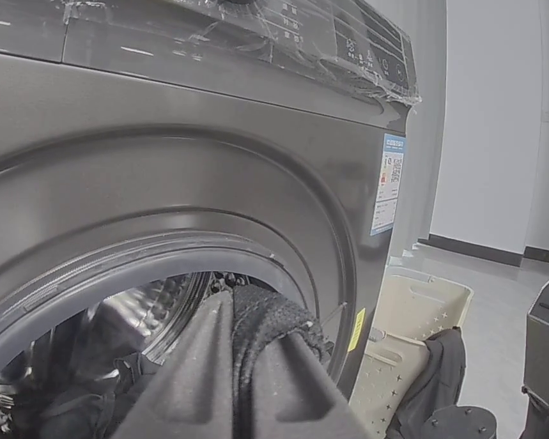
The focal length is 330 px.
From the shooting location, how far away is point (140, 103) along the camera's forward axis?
14.3 cm

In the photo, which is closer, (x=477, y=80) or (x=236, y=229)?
(x=236, y=229)

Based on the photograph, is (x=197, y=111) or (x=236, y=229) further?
(x=236, y=229)

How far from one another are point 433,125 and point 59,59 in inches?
96.71

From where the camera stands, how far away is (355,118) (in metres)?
0.28

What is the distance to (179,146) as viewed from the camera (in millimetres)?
179

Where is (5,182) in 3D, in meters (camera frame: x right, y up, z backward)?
(-0.119, 0.009, -0.120)

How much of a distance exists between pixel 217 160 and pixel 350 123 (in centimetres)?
13.7

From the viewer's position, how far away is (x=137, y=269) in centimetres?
17.7

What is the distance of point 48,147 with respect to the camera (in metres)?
0.12

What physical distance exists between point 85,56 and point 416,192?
2318mm

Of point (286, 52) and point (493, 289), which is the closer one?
point (286, 52)

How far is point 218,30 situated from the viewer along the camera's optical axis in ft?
0.51

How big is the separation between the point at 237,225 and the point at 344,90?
0.14 m

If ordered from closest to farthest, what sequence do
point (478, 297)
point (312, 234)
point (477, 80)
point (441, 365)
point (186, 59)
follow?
point (186, 59) → point (312, 234) → point (441, 365) → point (478, 297) → point (477, 80)

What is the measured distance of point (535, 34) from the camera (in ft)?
5.91

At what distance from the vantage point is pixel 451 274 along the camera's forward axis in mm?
2077

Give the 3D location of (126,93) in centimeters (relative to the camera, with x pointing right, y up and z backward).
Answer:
(-6.9, 5.6, -13.6)

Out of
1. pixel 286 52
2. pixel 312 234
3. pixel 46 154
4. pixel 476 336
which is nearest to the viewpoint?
pixel 46 154

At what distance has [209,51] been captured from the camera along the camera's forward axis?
15.9 centimetres

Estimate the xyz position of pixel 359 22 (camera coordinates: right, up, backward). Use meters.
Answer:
(0.082, 0.171, -0.260)

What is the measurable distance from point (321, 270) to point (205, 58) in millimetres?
229

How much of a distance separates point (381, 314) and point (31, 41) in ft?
3.61
